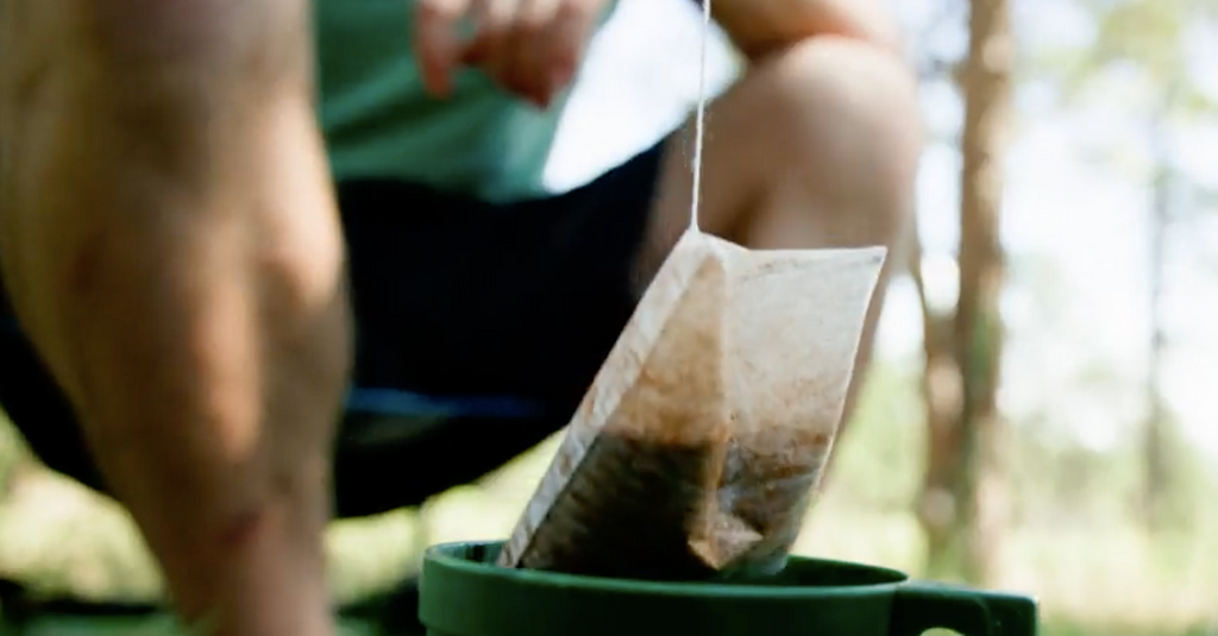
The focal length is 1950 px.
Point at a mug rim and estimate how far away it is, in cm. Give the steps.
Pixel: (654, 589)
Endpoints: (424, 567), (906, 581)
Apparent size = sqrt((906 - 424)^2 + (581 - 567)^2) = 482 px
Real size: about 8.4 cm
Depth = focal length * real size / apparent size = 1950 * 8.4 / 482 = 34.0 cm
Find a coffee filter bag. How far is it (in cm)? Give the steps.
Pixel: (704, 420)
Endpoints: (579, 573), (868, 247)
Apparent size = sqrt((868 - 579)^2 + (573 - 247)^2) = 436 px
Real size: about 8.1 cm
Depth = focal length * real size / apparent size = 1950 * 8.1 / 436 = 36.2 cm
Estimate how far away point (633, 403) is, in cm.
36.0
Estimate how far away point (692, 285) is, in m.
0.358
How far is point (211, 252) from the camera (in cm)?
40.0
